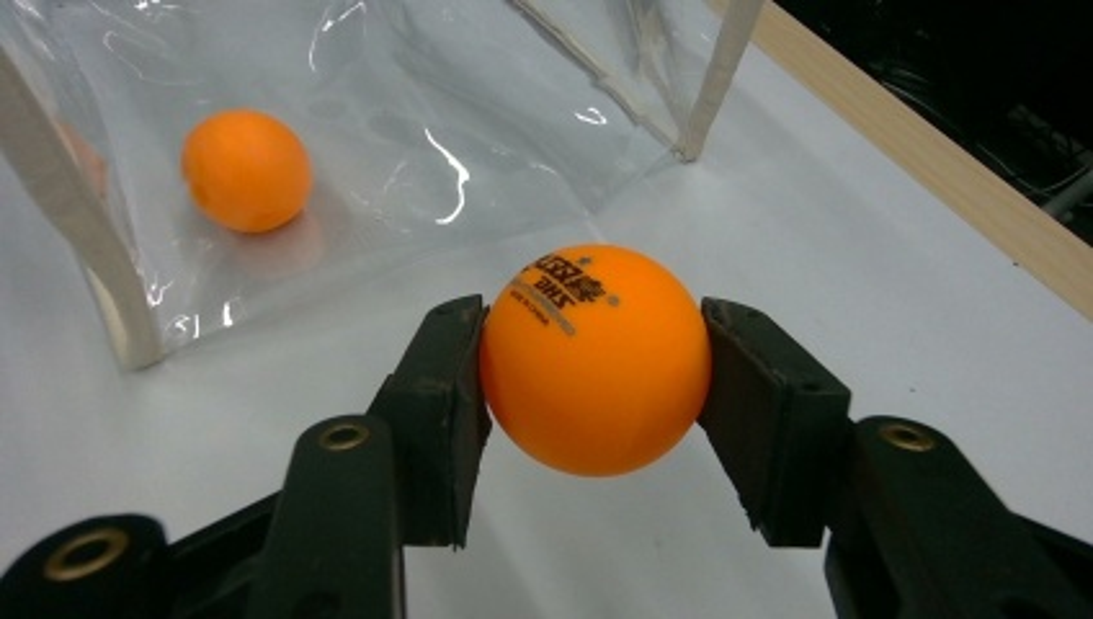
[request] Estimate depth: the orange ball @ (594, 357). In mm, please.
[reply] The depth of the orange ball @ (594, 357) is 70 millimeters.
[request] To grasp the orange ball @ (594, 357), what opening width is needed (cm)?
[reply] To fit around the orange ball @ (594, 357), the fingers should spread 3.2 centimeters.
